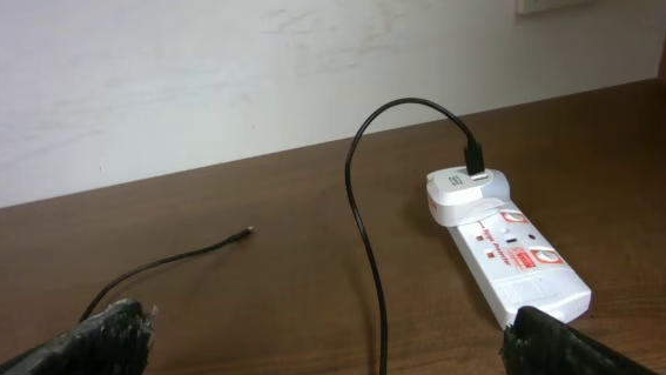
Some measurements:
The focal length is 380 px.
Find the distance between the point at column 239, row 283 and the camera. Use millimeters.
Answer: The camera is 369 millimeters from the point at column 239, row 283.
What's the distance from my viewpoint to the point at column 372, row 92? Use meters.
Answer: It's about 0.59 meters away.
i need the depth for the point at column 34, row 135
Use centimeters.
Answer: Depth: 58 centimeters.
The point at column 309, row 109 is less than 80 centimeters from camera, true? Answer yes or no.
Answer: Yes
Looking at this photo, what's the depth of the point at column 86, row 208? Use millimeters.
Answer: Roughly 575 millimeters.
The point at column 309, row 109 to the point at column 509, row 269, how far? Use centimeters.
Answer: It's about 40 centimeters.
